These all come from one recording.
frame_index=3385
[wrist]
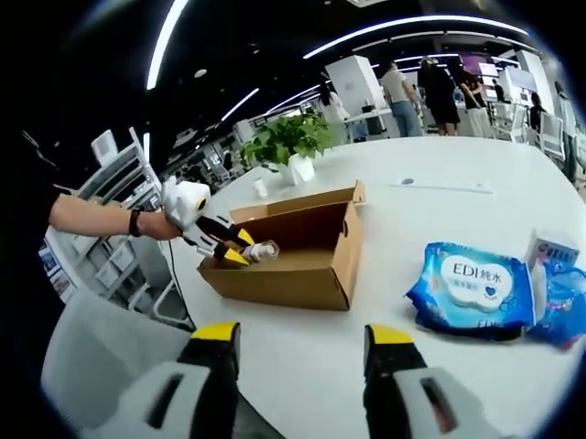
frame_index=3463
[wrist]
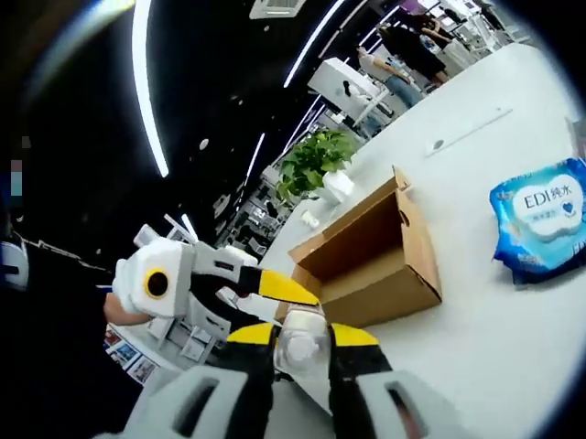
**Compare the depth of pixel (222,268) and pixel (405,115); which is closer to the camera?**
Looks like pixel (222,268).

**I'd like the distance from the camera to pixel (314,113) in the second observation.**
Approximately 505.7 centimeters.

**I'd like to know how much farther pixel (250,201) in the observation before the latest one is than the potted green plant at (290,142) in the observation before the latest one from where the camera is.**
My estimate is 23.3 centimeters.

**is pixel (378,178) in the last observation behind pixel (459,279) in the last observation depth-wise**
Yes.

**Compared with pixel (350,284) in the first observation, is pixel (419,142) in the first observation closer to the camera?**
No.

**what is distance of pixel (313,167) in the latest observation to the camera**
It's 67.8 centimeters away.

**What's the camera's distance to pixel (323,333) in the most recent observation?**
That's 9.5 centimeters.

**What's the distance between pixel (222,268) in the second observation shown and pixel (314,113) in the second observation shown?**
They're about 620.5 centimeters apart.

